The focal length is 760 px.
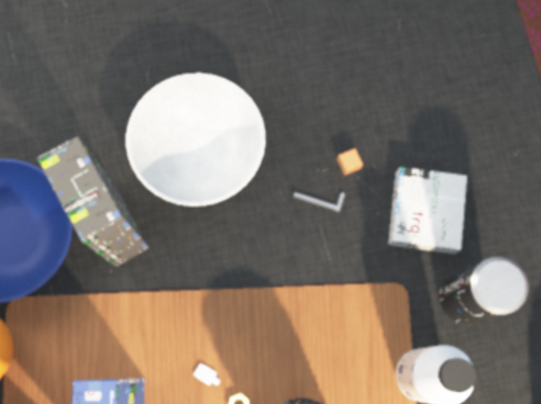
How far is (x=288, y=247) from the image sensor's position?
0.839 metres

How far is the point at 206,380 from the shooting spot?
31.40 inches

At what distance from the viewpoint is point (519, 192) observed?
857 millimetres

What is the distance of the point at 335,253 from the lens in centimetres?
83.8

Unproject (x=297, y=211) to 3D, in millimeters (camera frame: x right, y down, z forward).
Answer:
(30, 10, 848)

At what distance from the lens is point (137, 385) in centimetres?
74.8

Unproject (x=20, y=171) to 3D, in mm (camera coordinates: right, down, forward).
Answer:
(-268, -33, 821)

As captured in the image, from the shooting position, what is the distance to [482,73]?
888 millimetres

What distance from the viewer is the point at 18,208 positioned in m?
0.839

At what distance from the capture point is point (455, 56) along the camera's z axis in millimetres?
892

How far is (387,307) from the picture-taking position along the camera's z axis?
823 mm

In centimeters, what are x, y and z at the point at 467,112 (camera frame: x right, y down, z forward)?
(22.7, -10.3, 87.7)
